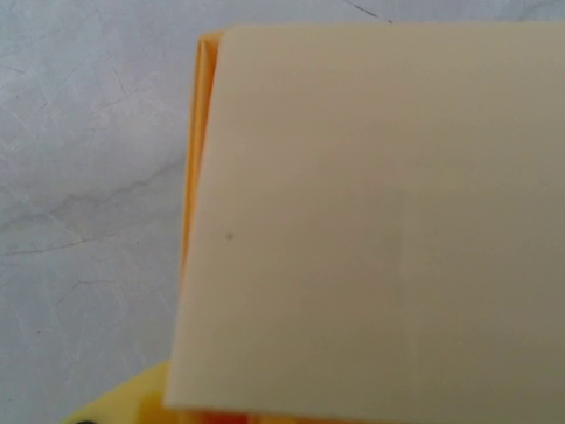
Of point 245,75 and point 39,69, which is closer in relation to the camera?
point 245,75

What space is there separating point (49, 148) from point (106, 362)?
3.32 inches

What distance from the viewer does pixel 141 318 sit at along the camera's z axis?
144 millimetres

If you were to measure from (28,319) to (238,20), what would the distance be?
0.137 m

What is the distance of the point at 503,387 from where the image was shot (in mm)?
50

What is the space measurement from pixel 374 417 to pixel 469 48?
4.8cm

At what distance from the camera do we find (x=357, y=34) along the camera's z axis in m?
0.065

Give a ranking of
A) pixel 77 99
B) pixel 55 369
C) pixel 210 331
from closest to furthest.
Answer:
1. pixel 210 331
2. pixel 55 369
3. pixel 77 99

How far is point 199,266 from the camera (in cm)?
5.6

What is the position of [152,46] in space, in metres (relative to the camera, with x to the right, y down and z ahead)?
(-0.053, -0.068, 0.182)

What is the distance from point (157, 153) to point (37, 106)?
0.058 metres

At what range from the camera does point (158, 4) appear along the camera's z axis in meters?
0.190

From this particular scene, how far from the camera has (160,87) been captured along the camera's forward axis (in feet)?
0.573

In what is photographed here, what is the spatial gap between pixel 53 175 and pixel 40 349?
6.3 centimetres

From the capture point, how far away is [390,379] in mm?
51

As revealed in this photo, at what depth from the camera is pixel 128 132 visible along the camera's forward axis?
0.169 metres

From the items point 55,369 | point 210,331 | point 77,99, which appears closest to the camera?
point 210,331

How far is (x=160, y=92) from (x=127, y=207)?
0.048 metres

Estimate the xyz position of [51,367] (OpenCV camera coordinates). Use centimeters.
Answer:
(-7.3, 4.9, 14.1)

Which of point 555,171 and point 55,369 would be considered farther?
point 55,369

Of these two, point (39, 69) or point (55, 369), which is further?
point (39, 69)

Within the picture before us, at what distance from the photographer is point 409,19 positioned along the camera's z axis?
0.176 m

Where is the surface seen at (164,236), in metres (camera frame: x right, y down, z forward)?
(-0.040, 0.008, 0.153)
